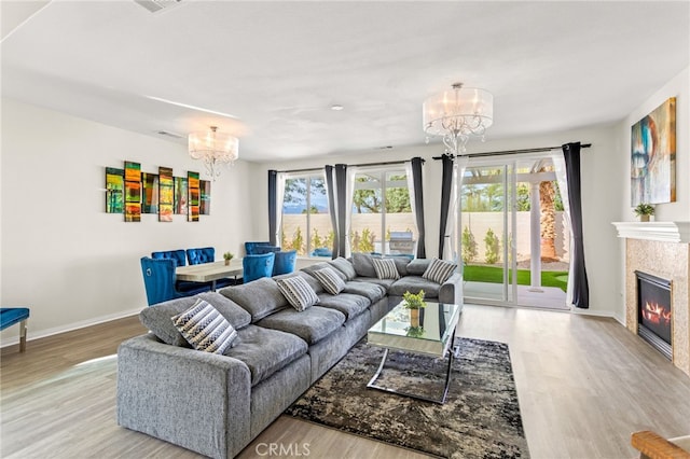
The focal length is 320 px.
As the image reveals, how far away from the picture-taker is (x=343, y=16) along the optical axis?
2.21 m

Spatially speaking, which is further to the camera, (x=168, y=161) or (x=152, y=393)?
(x=168, y=161)

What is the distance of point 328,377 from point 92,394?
6.43 feet

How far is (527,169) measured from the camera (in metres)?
5.77

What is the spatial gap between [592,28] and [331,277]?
3454 millimetres

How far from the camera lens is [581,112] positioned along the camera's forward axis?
4195mm

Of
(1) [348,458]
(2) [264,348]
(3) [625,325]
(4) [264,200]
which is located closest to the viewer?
(1) [348,458]

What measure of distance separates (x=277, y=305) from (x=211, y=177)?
417 centimetres

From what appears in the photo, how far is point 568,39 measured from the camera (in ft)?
8.20

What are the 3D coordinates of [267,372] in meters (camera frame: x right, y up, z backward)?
(-0.53, -0.98, -2.21)

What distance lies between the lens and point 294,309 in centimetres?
337

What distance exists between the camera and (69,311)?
171 inches

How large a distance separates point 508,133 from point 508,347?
328 cm

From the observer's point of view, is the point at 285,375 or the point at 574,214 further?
the point at 574,214

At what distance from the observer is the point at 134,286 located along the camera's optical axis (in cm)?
514

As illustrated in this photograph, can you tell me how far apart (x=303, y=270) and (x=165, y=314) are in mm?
2209

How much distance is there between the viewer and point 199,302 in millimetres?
2512

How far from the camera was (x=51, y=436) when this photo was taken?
2154 millimetres

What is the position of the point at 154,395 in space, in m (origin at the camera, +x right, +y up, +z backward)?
(-1.21, -1.06, -2.06)

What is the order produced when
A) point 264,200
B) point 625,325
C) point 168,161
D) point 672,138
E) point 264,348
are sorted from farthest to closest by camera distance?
point 264,200, point 168,161, point 625,325, point 672,138, point 264,348

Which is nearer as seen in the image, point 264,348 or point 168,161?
point 264,348

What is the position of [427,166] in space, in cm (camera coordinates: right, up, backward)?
(155, 119, -610)

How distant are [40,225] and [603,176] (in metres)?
7.88
